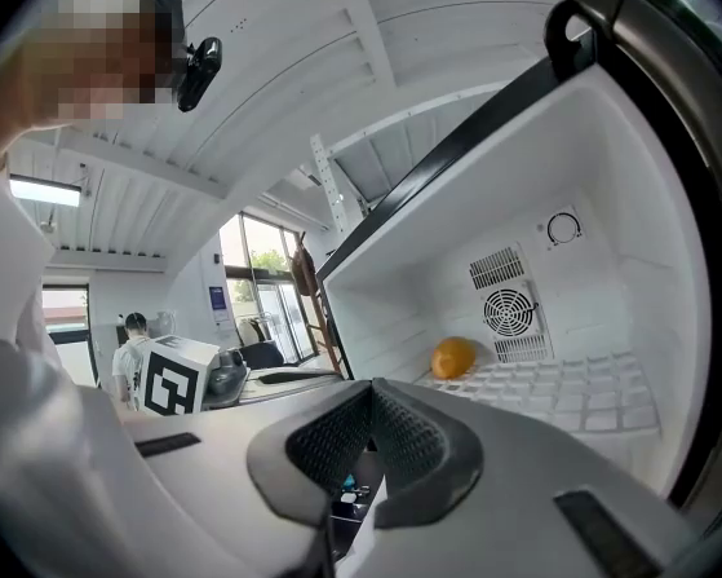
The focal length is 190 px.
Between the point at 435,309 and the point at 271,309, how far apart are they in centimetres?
494.8

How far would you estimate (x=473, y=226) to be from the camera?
231 mm

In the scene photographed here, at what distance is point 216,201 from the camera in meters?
1.672

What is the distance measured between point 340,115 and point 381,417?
1954 millimetres

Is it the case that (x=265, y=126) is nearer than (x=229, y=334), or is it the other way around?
(x=265, y=126)

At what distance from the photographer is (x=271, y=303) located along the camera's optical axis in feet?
15.618

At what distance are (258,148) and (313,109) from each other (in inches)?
24.29

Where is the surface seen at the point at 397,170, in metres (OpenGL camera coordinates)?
(0.203, 0.686, -1.004)

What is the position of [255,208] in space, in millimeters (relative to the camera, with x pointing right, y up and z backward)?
(-2828, 2097, -4636)

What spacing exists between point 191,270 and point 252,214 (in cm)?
258.5

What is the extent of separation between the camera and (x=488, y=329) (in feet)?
0.967

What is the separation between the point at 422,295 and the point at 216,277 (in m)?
4.054

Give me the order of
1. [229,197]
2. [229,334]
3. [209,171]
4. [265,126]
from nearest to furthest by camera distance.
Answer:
1. [265,126]
2. [209,171]
3. [229,197]
4. [229,334]

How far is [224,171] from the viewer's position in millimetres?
1563

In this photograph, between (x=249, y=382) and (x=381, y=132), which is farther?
(x=381, y=132)

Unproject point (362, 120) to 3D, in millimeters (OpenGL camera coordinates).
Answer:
(-7, 1398, -1320)

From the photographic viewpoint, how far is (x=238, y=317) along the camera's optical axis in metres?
3.684

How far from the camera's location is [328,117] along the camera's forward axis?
1.317 m

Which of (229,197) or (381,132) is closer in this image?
(381,132)

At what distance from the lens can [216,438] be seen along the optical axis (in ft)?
0.164

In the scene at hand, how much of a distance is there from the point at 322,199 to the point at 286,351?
4502 mm

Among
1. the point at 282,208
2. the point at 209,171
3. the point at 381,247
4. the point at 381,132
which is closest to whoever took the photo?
the point at 381,247

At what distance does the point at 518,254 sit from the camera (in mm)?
238
